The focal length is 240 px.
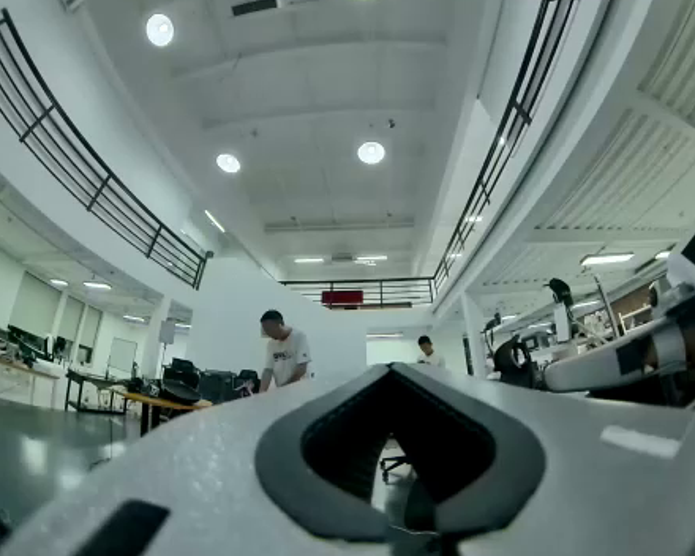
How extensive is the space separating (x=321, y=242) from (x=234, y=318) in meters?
4.539

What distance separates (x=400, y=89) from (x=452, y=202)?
3088 millimetres

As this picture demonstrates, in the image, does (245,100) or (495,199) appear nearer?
(495,199)

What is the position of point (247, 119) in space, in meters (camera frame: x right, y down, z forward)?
(-2.299, -3.384, 4.437)

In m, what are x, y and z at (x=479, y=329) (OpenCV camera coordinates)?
(2.059, 0.859, 3.414)

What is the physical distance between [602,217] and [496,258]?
1636 mm

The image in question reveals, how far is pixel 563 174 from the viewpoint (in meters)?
1.362

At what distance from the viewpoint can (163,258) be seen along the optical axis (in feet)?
14.219

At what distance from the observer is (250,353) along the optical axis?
449.2cm

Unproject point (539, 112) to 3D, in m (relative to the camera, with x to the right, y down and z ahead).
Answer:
(1.471, -1.276, 1.228)

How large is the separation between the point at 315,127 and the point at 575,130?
15.688 ft

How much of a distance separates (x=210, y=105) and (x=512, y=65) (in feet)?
18.249

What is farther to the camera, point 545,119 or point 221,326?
point 221,326

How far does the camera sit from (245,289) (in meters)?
5.105

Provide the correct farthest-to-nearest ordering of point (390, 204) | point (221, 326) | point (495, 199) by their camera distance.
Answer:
point (390, 204), point (221, 326), point (495, 199)

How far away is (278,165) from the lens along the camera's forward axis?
552.5 centimetres

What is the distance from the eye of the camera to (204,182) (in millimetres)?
5228

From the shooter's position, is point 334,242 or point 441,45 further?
point 334,242

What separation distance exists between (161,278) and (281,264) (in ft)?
17.959

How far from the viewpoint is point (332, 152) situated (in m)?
5.147

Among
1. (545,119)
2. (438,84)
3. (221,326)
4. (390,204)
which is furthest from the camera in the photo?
(390,204)

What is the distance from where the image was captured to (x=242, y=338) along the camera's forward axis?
4622 millimetres

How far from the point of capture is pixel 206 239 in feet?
24.051
